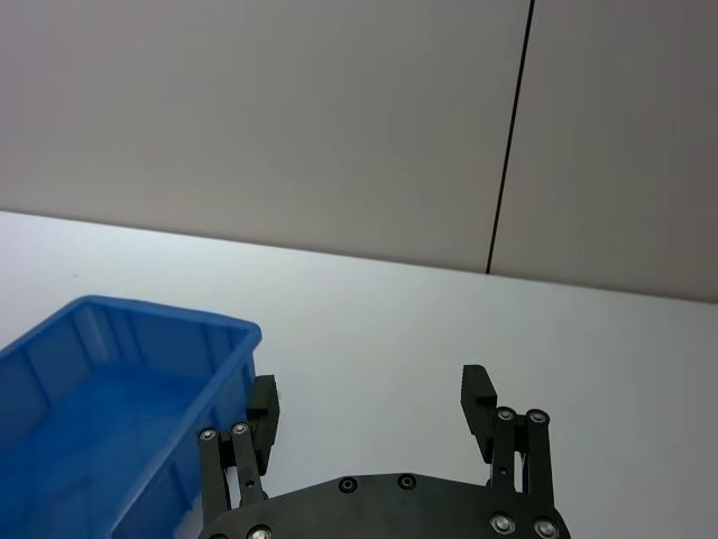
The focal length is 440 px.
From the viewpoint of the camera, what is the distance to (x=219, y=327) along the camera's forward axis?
35.4cm

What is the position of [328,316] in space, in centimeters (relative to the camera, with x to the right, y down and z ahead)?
(-3.1, 5.0, 47.9)

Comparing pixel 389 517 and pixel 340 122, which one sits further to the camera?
pixel 340 122

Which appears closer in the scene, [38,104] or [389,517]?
[389,517]

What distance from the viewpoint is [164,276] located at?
0.543m

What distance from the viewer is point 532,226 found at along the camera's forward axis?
0.518 m

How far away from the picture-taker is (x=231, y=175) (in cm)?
58.0

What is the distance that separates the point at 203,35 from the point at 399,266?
355 mm

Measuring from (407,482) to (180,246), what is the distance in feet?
1.834

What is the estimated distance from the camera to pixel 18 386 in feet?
1.083

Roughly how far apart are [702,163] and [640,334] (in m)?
0.180

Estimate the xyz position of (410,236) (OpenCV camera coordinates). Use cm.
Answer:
(6.8, -4.3, 56.6)

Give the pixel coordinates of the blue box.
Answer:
(100, 393)

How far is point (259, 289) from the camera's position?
52.1 centimetres

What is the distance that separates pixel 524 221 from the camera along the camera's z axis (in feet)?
1.696

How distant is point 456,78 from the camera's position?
45.8cm

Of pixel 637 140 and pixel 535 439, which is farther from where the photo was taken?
pixel 637 140

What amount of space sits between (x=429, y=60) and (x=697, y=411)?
1.336 ft
